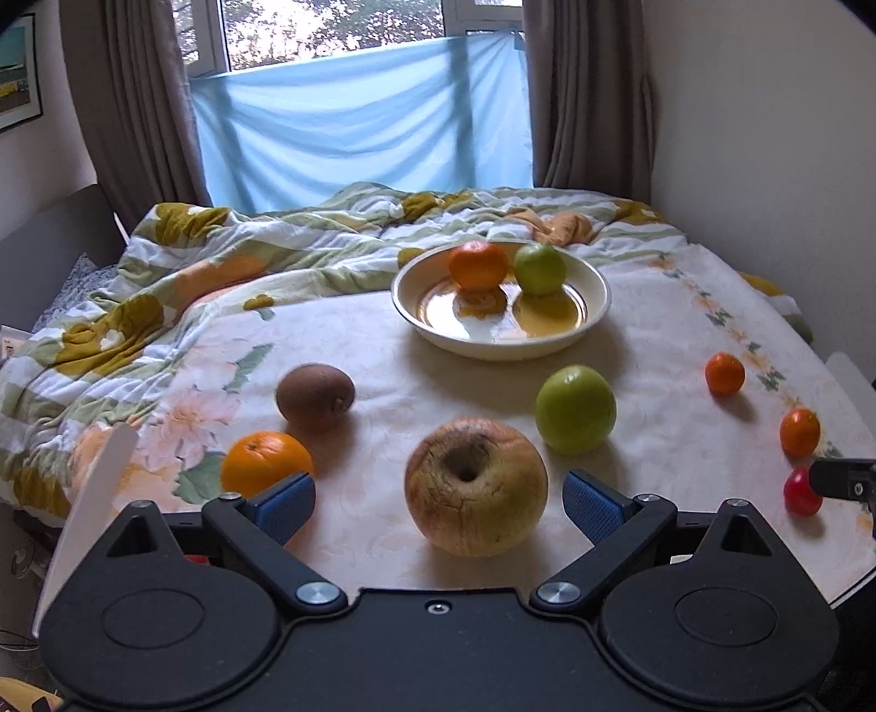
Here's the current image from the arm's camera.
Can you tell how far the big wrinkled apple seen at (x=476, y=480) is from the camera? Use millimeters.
Around 182 millimeters
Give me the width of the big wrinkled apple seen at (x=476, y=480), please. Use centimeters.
Around 6.8 centimeters
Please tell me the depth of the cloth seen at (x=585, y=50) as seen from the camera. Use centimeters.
Around 96.9 centimeters
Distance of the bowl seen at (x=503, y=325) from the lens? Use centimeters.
Around 35.2 centimeters
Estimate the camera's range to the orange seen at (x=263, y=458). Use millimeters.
Around 211 millimeters
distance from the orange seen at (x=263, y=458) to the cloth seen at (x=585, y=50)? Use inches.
Around 59.4 inches
